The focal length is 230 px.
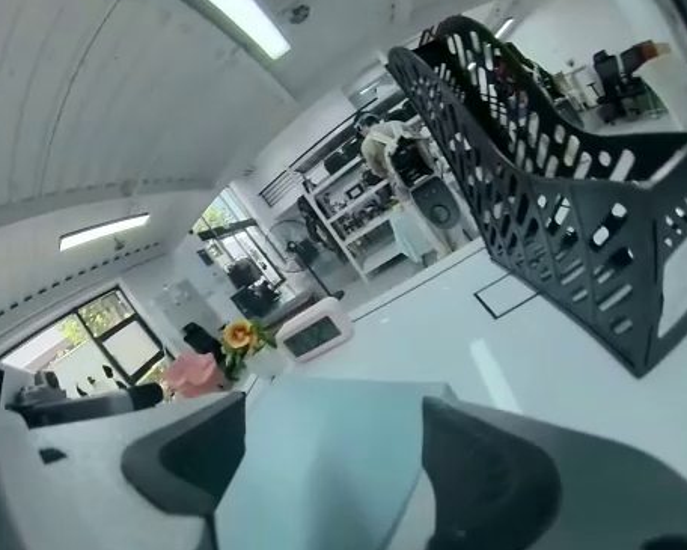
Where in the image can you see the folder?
(312,507)

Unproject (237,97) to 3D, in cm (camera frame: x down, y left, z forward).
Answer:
(-211.3, 121.0, 215.5)

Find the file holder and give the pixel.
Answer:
(570,204)

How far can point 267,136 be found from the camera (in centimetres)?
310.0

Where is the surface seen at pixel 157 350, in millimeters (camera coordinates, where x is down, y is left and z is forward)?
(1317, 3319, 3219)

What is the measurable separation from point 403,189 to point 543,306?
1.785 m

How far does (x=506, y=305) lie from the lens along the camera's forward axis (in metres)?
0.219

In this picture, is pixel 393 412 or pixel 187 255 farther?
pixel 187 255

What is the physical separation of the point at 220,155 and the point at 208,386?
134.09 inches

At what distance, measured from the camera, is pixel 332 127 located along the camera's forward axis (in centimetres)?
709.5

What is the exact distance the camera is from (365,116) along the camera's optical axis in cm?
176.9

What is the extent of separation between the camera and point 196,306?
3797 mm

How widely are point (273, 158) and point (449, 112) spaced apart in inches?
338.16

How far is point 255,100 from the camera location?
7.949ft

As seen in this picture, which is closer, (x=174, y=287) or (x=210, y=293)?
(x=174, y=287)

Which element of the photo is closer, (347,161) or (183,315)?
(347,161)

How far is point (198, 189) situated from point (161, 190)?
28.33 inches

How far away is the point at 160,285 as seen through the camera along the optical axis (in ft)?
11.565

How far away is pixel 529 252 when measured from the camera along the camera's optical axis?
189 millimetres
